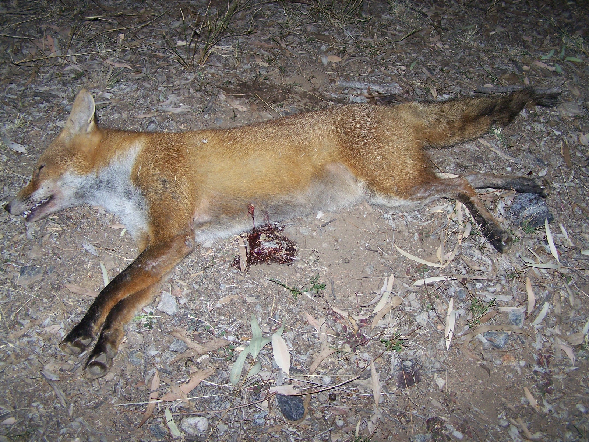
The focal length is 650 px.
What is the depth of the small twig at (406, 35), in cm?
154.1
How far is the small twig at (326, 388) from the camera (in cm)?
94.9
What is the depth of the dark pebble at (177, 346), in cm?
94.9
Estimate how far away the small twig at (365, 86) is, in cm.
135.5
